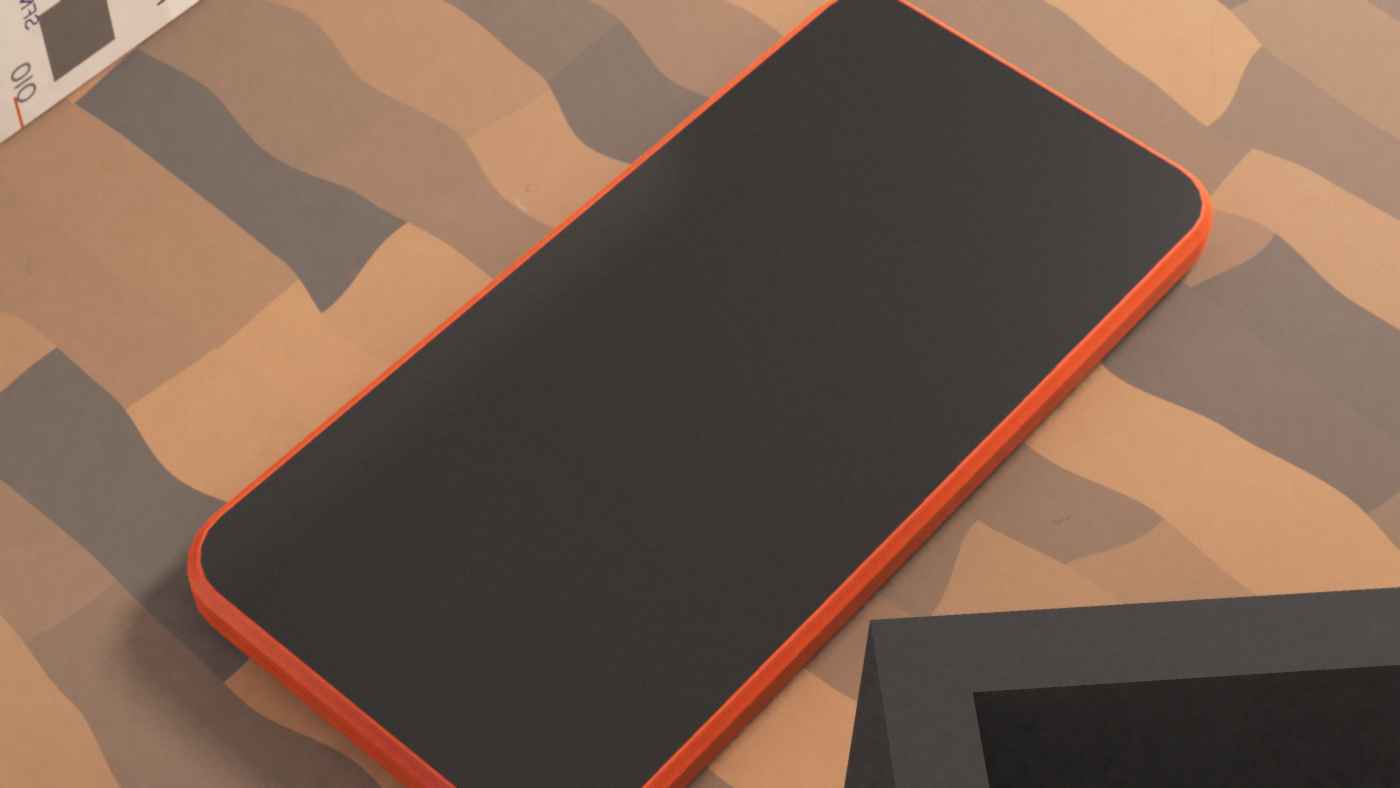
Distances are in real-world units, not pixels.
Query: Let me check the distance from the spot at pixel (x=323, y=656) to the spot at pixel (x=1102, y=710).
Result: 0.116 meters
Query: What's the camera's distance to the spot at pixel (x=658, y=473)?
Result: 0.350 meters
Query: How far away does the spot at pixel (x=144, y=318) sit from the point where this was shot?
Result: 0.375 meters
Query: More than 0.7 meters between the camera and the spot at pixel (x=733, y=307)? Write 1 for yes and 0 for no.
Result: 0
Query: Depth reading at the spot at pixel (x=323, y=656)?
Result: 0.331 meters
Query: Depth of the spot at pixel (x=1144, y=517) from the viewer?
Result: 0.358 meters
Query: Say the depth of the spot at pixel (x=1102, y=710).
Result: 0.259 meters
